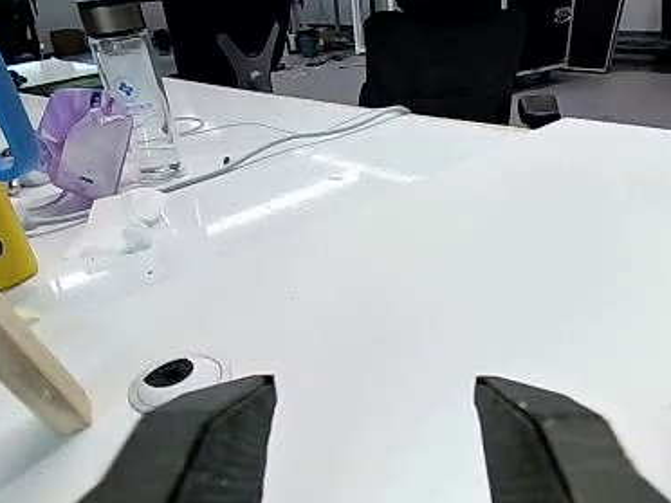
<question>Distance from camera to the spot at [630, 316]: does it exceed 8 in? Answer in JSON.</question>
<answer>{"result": true}</answer>
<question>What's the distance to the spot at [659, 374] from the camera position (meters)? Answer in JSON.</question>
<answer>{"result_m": 0.276}</answer>
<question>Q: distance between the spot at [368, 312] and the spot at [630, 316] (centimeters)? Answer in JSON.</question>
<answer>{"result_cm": 16.5}</answer>
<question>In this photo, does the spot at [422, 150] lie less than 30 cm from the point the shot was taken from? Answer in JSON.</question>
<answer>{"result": false}</answer>
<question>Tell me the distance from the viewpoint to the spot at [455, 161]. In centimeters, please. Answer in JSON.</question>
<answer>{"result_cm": 65.2}</answer>
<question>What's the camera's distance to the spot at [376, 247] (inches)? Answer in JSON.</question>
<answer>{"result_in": 18.2}</answer>
